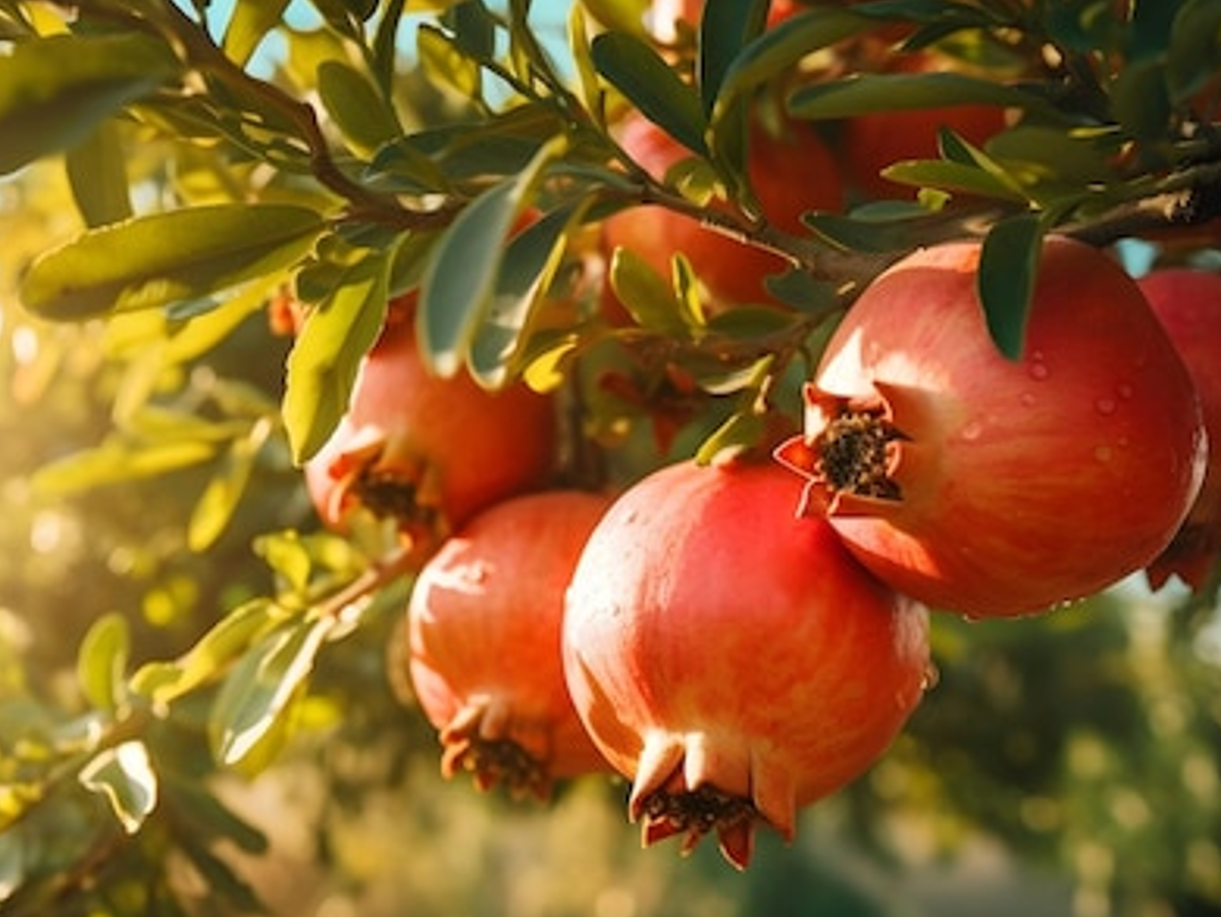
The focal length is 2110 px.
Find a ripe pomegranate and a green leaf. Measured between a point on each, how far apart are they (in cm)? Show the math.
Ripe pomegranate: at (1000, 433), depth ≈ 44.6 cm
Green leaf: at (167, 258), depth ≈ 48.3 cm
Offset across the image ≈ 18.8 cm
Depth offset = 48.3 − 44.6 = 3.7 cm
Straight-line distance = √(offset across the image² + depth offset²) = √(18.8² + 3.7²) = 19.2 cm
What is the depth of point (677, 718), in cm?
47.9
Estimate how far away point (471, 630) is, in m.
0.540
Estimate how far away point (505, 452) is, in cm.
58.7
